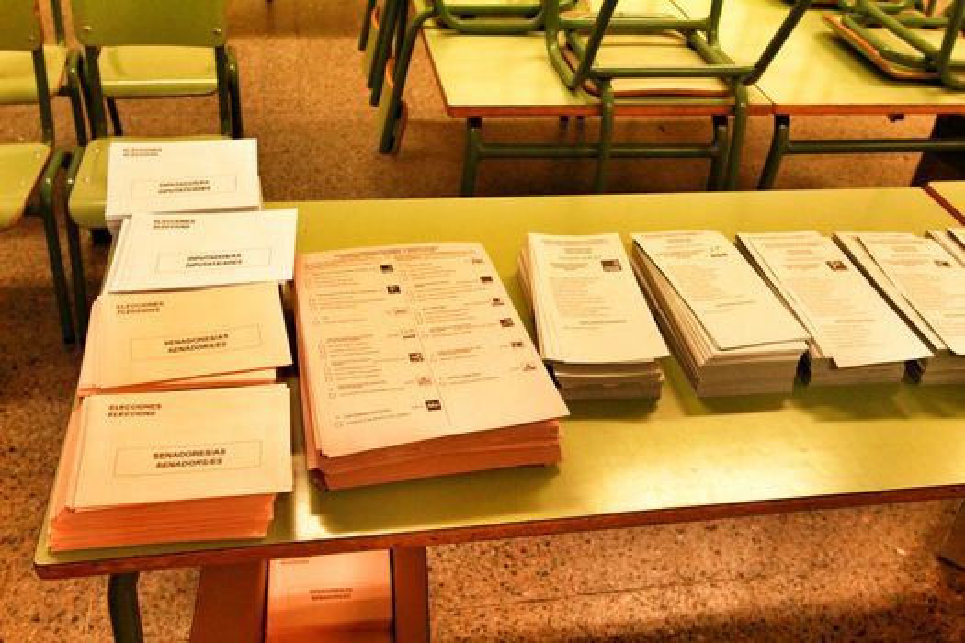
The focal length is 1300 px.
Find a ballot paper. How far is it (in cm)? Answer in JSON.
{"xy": [418, 364], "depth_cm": 103.9}
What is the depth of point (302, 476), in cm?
99.5
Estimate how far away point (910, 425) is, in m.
1.097
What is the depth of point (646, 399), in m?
1.098
